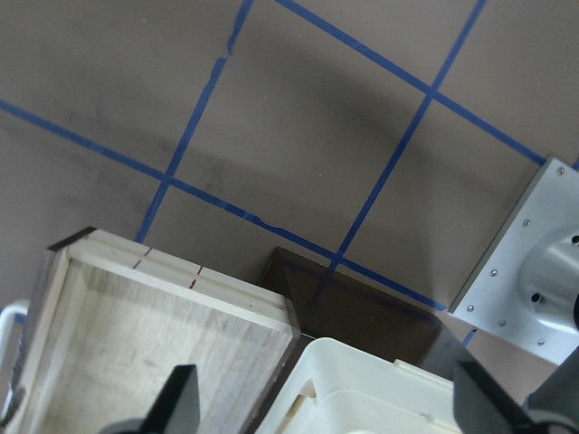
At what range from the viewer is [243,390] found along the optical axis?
0.448 m

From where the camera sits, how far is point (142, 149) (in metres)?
0.484

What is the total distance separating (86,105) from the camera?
46.2 cm

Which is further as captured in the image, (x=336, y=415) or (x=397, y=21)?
(x=397, y=21)

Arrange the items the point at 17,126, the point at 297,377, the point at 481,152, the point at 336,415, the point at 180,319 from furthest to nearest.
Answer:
the point at 481,152 > the point at 17,126 > the point at 180,319 > the point at 297,377 > the point at 336,415

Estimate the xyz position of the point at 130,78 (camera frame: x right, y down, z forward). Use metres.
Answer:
(-0.181, -0.150, 0.461)

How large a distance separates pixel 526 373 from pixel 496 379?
51 millimetres

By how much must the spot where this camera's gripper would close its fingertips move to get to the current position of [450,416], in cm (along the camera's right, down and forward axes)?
(10.7, 9.3, 15.6)

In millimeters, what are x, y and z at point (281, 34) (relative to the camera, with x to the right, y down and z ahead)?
(-15, -203, 471)

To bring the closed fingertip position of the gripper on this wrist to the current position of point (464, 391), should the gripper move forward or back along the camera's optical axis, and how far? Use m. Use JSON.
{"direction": "back", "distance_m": 0.022}

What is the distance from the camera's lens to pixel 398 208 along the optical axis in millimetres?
553

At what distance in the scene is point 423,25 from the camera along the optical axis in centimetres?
49.1

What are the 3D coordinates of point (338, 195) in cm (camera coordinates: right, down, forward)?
(5.6, -2.4, 53.5)

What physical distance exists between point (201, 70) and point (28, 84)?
184mm

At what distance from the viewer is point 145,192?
1.635 ft

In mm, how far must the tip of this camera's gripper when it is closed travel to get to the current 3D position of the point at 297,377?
200

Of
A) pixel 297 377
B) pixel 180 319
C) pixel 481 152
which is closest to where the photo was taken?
pixel 297 377

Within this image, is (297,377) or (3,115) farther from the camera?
(3,115)

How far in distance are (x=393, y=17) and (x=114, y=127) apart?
13.54 inches

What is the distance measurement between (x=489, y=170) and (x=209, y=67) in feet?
1.250

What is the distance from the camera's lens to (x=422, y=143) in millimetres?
532

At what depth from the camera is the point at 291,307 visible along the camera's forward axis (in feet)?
1.276

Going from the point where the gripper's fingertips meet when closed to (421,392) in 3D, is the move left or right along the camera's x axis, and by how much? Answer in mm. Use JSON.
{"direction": "right", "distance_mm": 89}

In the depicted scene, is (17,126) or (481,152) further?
(481,152)

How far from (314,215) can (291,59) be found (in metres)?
0.191

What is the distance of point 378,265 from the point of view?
1.877 ft

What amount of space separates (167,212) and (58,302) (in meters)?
0.166
